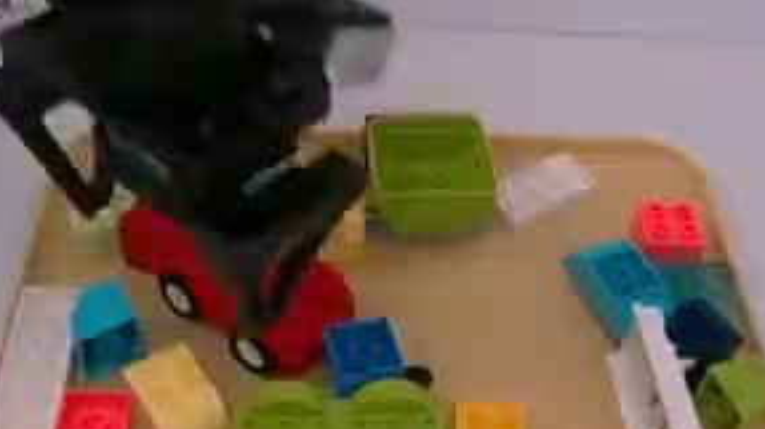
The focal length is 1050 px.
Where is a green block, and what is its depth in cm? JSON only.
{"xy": [742, 387], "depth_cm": 48.5}
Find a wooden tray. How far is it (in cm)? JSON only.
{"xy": [486, 313], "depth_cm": 54.8}
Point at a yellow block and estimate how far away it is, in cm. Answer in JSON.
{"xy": [486, 427], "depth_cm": 47.4}
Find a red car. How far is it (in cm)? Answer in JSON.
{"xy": [161, 246], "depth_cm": 53.1}
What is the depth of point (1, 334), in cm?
52.8
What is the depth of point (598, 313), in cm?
54.5
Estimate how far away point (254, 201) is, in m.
0.340
